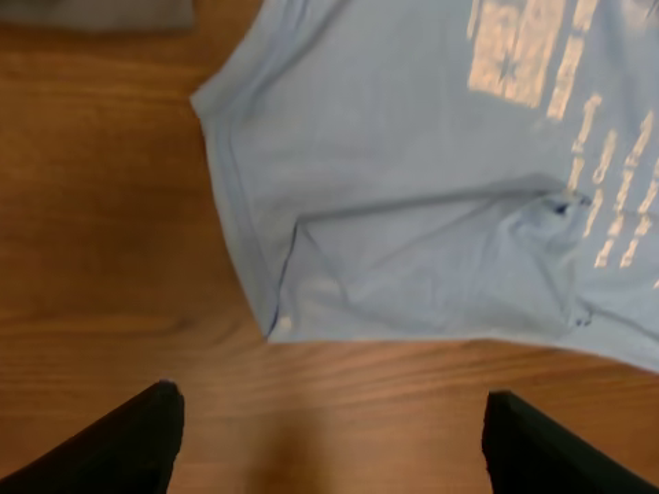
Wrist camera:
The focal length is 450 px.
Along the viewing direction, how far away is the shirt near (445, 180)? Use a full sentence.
The camera sees the shirt near (445, 180) at a depth of 11.6 inches.
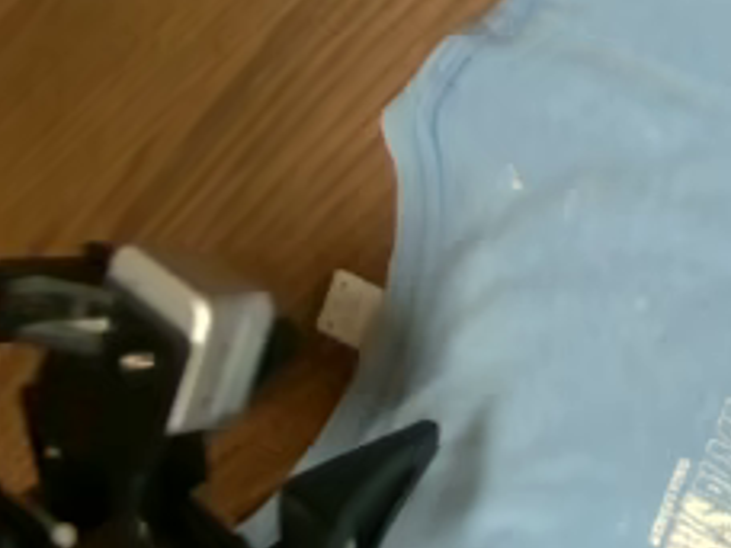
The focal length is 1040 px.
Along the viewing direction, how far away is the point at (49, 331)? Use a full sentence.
The camera sees the point at (49, 331) at a depth of 11.6 inches.
